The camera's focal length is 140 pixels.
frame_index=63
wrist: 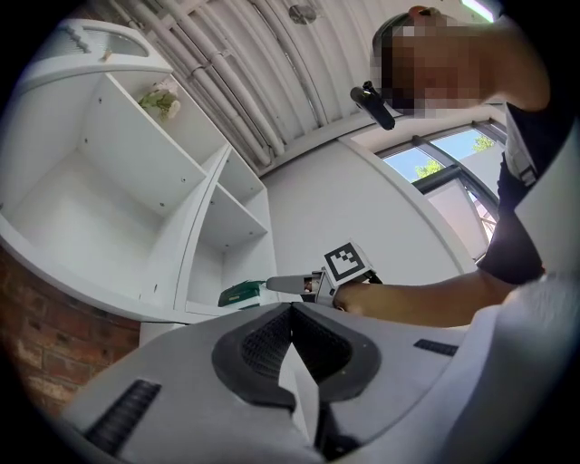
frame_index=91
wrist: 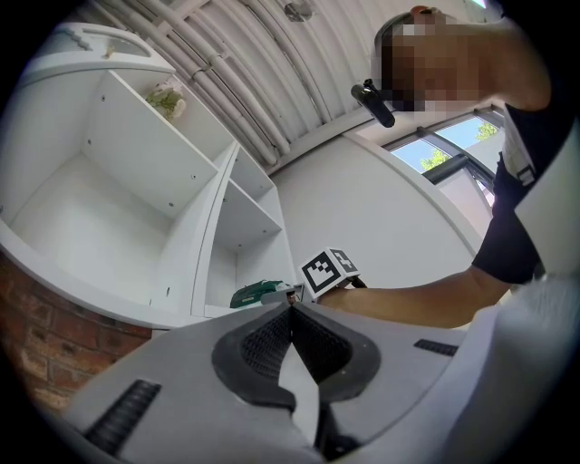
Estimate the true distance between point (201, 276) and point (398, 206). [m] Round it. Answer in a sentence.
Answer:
It's about 0.93 m.
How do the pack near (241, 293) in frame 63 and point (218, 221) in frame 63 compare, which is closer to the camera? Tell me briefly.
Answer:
Looks like the pack near (241, 293) in frame 63.
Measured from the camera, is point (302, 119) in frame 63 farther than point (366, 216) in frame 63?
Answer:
yes
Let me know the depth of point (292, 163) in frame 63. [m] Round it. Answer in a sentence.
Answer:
Its depth is about 1.49 m.
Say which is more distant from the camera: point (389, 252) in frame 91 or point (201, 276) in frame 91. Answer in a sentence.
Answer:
That would be point (389, 252) in frame 91.
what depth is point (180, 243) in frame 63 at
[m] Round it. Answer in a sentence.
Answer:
That's 0.19 m.
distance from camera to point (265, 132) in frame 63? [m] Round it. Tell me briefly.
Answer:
Roughly 1.03 m.
